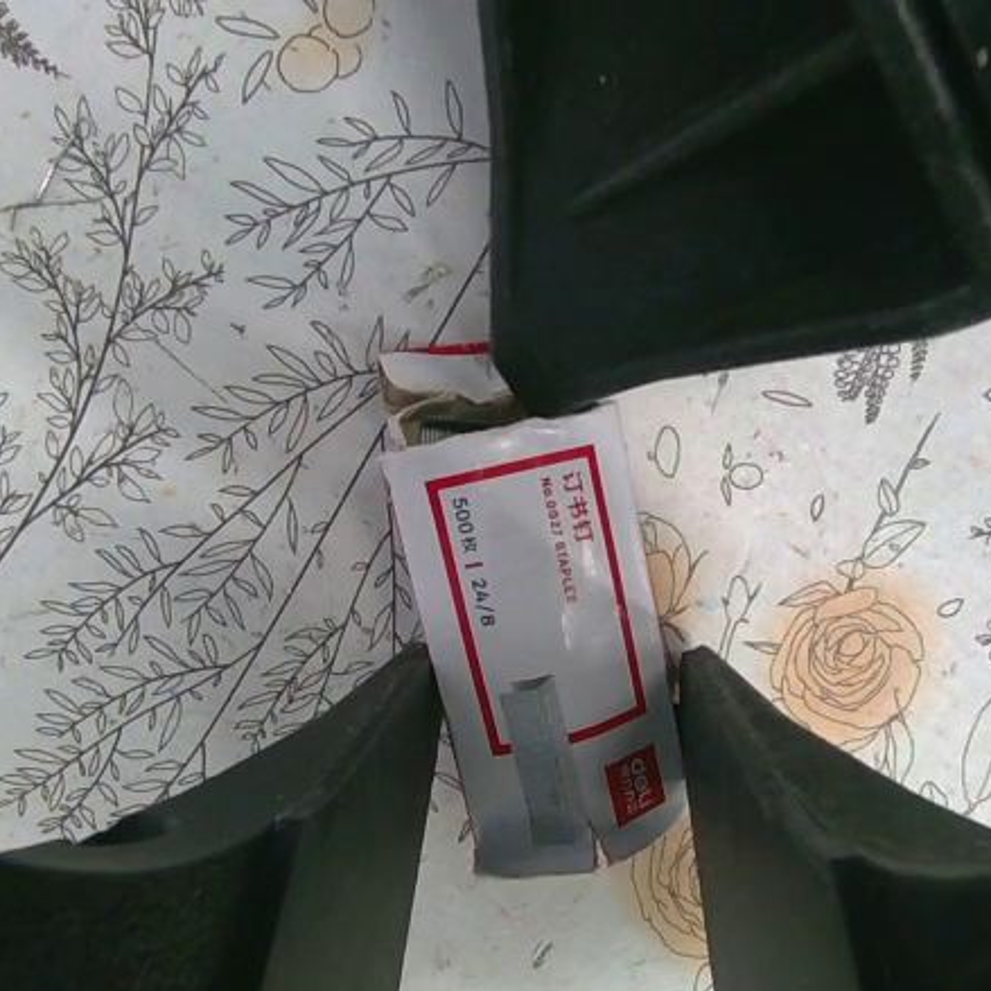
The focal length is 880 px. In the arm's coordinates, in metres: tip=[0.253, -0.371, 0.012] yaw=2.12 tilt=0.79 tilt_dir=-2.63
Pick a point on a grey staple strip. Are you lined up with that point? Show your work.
Grey staple strip: at (527, 766)
Where the gripper would land, going straight down: (556, 663)
Offset right in the picture: about -0.005 m
Offset up in the picture: about -0.011 m
Picture right, in the arm's axes = (cos(yaw), sin(yaw)) = (cos(2.12), sin(2.12)) = (-0.522, 0.853)
Picture up, in the arm's axes = (-sin(yaw), cos(yaw)) = (-0.853, -0.522)
Move = offset right * picture right + offset up * picture up = -0.005 * (-0.522, 0.853) + (-0.011) * (-0.853, -0.522) = (0.012, 0.001) m
Goal = tip + move = (0.253, -0.371) + (0.012, 0.001) = (0.265, -0.370) m
Distance to move = sqrt(0.012^2 + 0.001^2) = 0.012 m
Lined up (within 0.02 m)? 0.012 < 0.02, so yes
